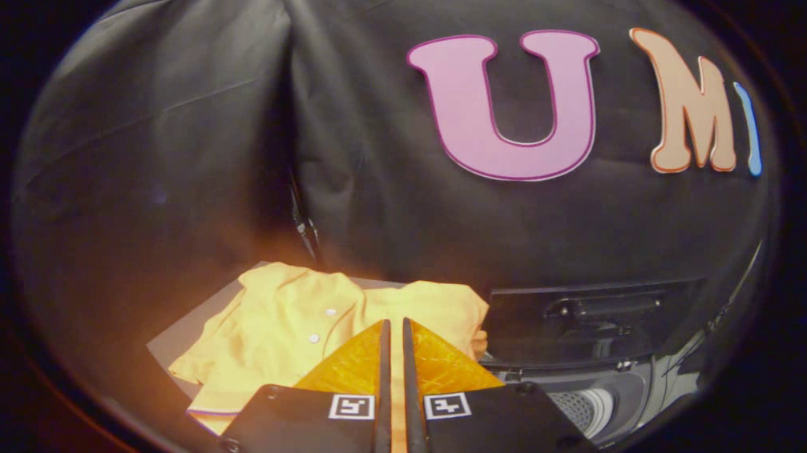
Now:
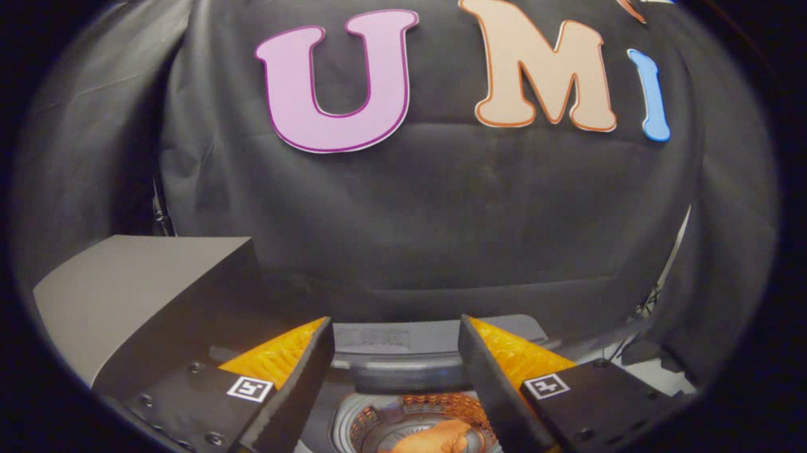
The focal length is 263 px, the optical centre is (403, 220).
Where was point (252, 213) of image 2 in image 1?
[416, 232]
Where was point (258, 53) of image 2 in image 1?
[412, 59]
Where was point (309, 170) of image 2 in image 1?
[484, 194]
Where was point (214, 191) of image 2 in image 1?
[370, 209]
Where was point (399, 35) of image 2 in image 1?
[583, 64]
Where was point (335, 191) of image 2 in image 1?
[512, 218]
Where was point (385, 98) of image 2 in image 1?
[571, 132]
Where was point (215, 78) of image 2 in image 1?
[358, 87]
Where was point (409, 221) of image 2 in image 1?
[576, 249]
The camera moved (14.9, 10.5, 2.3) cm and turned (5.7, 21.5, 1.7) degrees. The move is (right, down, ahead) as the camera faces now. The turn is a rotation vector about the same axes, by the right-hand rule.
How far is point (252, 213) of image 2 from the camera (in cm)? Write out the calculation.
Same point in image 1: (416, 232)
Lens distortion: too large to triangulate
Estimated depth ≈ 50.7 cm
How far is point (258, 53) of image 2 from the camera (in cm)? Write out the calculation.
Same point in image 1: (412, 59)
Lens distortion: too large to triangulate
Estimated depth ≈ 35.5 cm
